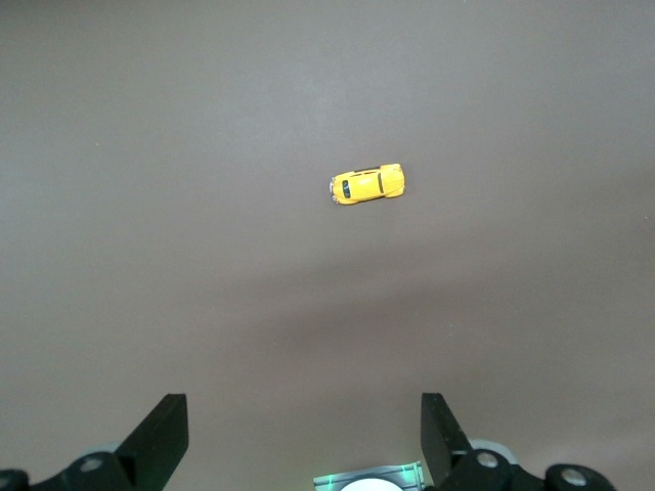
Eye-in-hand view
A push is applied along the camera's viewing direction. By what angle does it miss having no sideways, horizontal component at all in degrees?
Approximately 11°
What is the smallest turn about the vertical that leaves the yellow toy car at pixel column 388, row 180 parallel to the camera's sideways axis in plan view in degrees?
Approximately 8°
